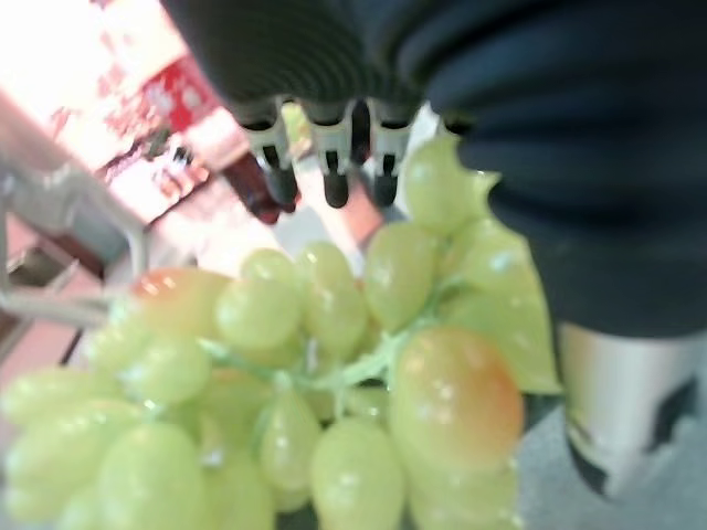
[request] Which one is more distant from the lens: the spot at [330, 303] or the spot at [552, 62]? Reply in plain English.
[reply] The spot at [330, 303] is deeper.
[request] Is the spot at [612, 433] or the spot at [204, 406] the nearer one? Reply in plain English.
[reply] The closer one is the spot at [612, 433].
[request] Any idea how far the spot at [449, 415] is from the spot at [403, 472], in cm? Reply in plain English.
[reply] ~2.3 cm
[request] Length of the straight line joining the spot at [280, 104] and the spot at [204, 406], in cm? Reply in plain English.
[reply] They're about 8.9 cm apart.
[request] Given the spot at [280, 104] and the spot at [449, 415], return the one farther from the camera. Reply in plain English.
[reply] The spot at [280, 104], I'd say.
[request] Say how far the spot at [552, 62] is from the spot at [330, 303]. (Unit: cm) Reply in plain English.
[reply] Looks like 7.8 cm.
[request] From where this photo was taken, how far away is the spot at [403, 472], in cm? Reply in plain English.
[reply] 9.2 cm, roughly.
